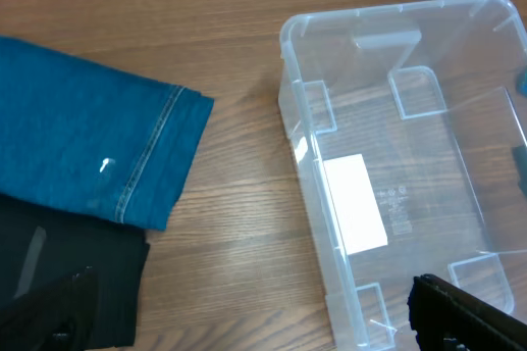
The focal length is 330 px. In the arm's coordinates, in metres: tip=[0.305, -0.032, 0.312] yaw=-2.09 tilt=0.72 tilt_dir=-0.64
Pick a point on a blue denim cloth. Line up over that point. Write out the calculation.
Blue denim cloth: at (64, 133)
Going straight down, the gripper lands at: (226, 261)
Gap right in the image ≈ -0.185 m
Gap up in the image ≈ 0.135 m
Image right, in the arm's axes = (cos(yaw), sin(yaw)) = (cos(-2.09), sin(-2.09)) = (-0.496, -0.868)
Image up, in the arm's axes = (-sin(yaw), cos(yaw)) = (0.868, -0.496)
Move = gap right × image right + gap up × image up = -0.185 × (-0.496, -0.868) + 0.135 × (0.868, -0.496) = (0.209, 0.094) m
Target = tip + move = (0.305, -0.032) + (0.209, 0.094) = (0.514, 0.062) m
Distance to move = √(0.209² + 0.094²) = 0.229 m
Lined up before moving (within 0.02 m)? 0.229 ≥ 0.02, so no
